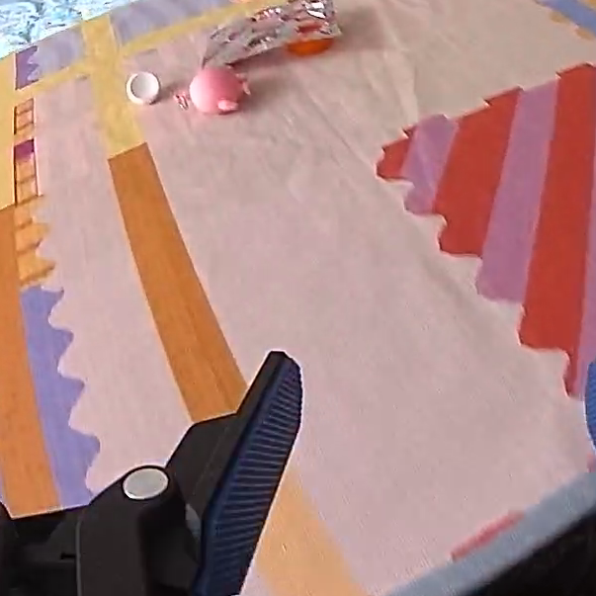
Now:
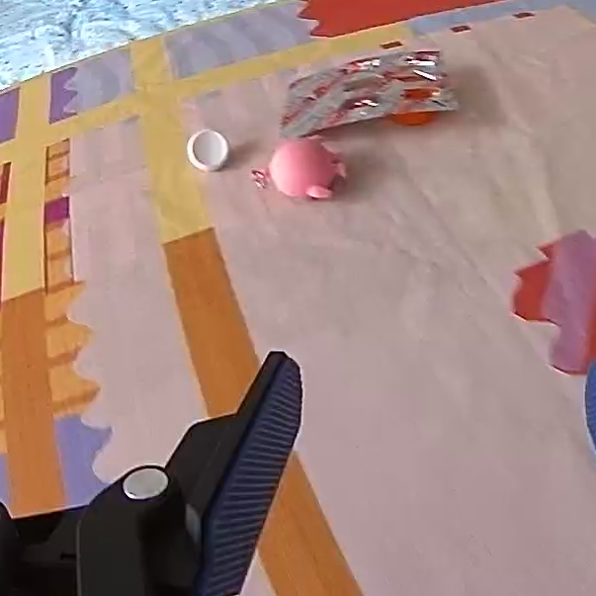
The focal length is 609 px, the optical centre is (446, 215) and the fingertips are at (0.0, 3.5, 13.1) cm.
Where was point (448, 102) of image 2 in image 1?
[332, 31]
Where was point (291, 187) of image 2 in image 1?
[206, 105]
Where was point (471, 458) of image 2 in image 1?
[337, 279]
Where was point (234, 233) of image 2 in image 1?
[163, 145]
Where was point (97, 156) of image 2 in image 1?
[55, 107]
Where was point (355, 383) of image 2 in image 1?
[249, 236]
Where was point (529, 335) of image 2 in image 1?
[389, 190]
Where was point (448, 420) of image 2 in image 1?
[321, 256]
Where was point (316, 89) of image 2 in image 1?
[230, 35]
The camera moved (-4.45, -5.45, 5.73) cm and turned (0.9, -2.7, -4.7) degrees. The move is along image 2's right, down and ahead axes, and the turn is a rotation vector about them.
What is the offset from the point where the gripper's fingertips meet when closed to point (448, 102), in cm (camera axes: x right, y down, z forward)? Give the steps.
In image 1: (332, 31)
Lens distortion: too large to triangulate
Depth: about 30.5 cm
Right of the camera = (x - centre x) * depth / focal length = (448 - 446) * 30.5 / 609 = 0.1 cm
Down from the camera = (y - centre y) * depth / focal length = (102 - 215) * 30.5 / 609 = -5.7 cm
From the fingertips = (right, down, depth) - fingertips = (0.1, -5.7, 30.5) - (0.0, 3.5, 13.1) = (0.1, -9.2, 17.4) cm
Would closing now pinch that exact spot? no
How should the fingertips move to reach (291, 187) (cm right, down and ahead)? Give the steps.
In image 1: (206, 105)
Lens distortion: too large to triangulate
Depth: about 26.6 cm
Right of the camera: about -6.9 cm
Down from the camera: about -1.3 cm
From the fingertips = (right, down, depth) - fingertips = (-6.9, -1.3, 26.6) - (0.0, 3.5, 13.1) = (-6.9, -4.8, 13.5) cm
Would closing now pinch that exact spot? no
